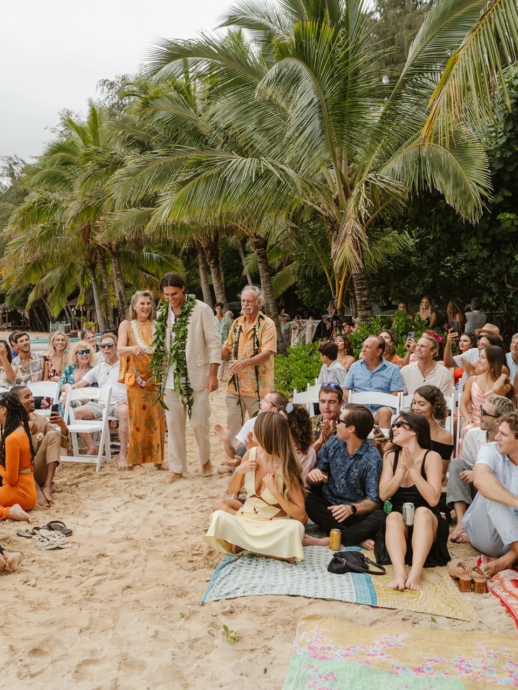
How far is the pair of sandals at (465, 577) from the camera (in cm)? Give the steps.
Opposite edges: (449, 575), (487, 575)
True size ~ 22.5 cm
Apparent size = 487 - 449 = 38 px
Focal length ~ 650 px
Depth = focal length * true size / apparent size = 650 * 22.5 / 38 = 384.9 cm
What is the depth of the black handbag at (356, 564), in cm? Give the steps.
Opposite edges: (327, 567), (384, 569)
True size ~ 37.2 cm
Apparent size = sqrt((384 - 327)**2 + (569 - 567)**2) = 57 px
Depth = focal length * true size / apparent size = 650 * 37.2 / 57 = 424.2 cm
